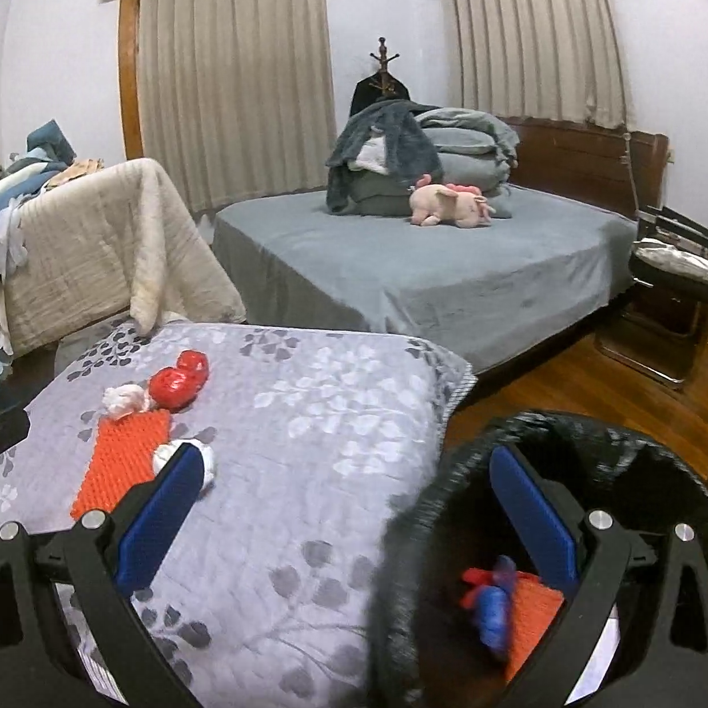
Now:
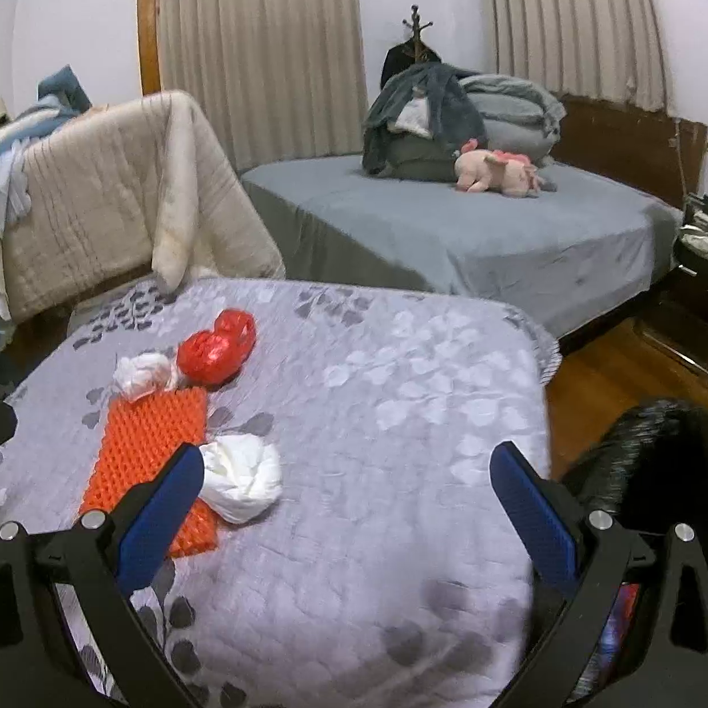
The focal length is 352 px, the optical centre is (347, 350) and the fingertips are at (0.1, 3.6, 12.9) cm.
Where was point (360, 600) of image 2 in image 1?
[259, 551]
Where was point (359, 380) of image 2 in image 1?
[280, 402]
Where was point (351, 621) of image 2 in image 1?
[252, 565]
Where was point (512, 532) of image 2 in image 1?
[371, 510]
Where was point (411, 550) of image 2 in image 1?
[297, 520]
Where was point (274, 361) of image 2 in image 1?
[221, 390]
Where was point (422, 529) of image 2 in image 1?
[307, 505]
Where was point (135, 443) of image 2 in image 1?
[119, 451]
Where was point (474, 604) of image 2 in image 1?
[336, 558]
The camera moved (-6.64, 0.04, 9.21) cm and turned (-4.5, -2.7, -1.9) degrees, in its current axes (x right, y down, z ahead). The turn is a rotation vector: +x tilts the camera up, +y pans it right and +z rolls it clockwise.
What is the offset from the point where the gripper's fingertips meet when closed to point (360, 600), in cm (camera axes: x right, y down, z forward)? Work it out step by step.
In image 1: (259, 551)
Lens distortion: too large to triangulate
Depth ≈ 14.9 cm
Right of the camera ≈ 0.7 cm
Down from the camera ≈ 13.0 cm
From the fingertips = (right, down, depth) - fingertips = (0.7, 13.0, 14.9) - (0.1, 3.6, 12.9) = (0.6, 9.4, 2.0) cm
Between the fingers? no
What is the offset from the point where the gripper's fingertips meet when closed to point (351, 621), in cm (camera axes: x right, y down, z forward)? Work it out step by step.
In image 1: (252, 565)
Lens distortion: too large to triangulate
Depth ≈ 13.9 cm
Right of the camera ≈ 0.2 cm
Down from the camera ≈ 13.8 cm
From the fingertips = (right, down, depth) - fingertips = (0.2, 13.8, 13.9) - (0.1, 3.6, 12.9) = (0.1, 10.2, 1.0) cm
Between the fingers? no
